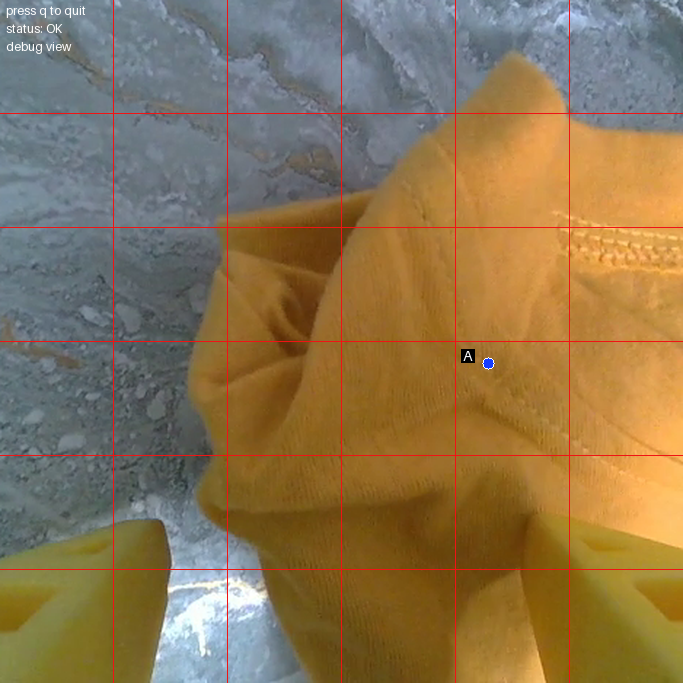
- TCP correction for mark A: Right: 0.8 in / up: 1.2 in
